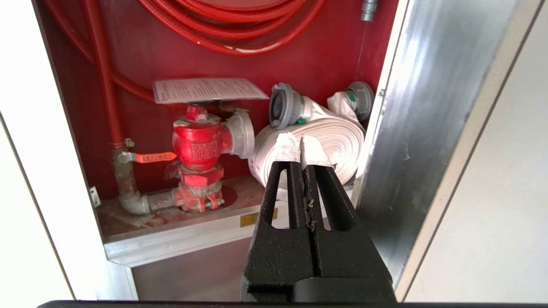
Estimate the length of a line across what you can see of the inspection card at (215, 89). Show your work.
Real size ≈ 20.1 cm
Opposite edges: (154, 92), (259, 88)
Size in pixels = √((259 - 154)² + (92 - 88)²) = 105 px
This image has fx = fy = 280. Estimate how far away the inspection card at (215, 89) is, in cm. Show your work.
Depth = focal length × real size / size in pixels = 280 × 20.1 / 105 = 53.6 cm
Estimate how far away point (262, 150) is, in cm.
66.3
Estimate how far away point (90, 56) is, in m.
0.493
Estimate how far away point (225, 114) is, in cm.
63.7
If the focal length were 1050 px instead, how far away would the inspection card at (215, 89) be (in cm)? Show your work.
Depth = focal length × real size / size in pixels = 1050 × 20.1 / 105 = 201.0 cm
